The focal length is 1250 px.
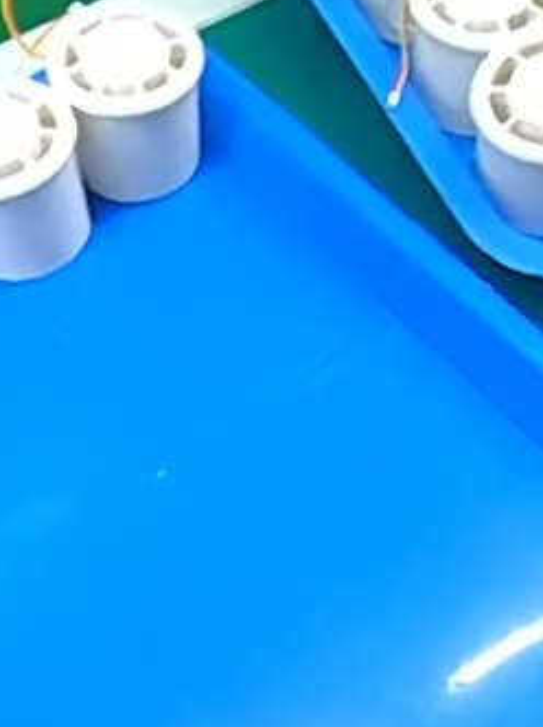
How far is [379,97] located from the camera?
0.483 meters

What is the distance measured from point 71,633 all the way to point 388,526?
140mm

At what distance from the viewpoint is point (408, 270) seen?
1.492 ft

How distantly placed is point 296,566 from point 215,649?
0.160ft

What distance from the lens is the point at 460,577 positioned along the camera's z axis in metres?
0.462

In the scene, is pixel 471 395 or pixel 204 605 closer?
pixel 471 395

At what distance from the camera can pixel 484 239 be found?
1.462 ft

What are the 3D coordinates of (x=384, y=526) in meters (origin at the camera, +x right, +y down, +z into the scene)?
(0.043, 0.062, 0.481)

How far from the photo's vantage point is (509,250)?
17.47 inches

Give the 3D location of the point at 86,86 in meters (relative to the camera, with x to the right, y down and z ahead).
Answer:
(-0.068, -0.102, 0.454)

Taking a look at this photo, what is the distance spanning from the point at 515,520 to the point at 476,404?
0.043m

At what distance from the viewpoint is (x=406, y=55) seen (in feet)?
1.575

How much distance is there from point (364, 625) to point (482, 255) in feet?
0.491

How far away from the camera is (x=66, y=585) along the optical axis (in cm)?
51.4

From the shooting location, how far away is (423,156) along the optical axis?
46.2 centimetres

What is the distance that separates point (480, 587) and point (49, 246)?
0.658 feet

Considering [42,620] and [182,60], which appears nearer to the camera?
[182,60]

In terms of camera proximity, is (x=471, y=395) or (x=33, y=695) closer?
(x=471, y=395)

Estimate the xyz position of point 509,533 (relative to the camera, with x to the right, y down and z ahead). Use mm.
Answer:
(84, 60, 447)

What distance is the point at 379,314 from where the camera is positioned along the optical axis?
46.6cm

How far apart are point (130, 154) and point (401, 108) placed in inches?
4.11
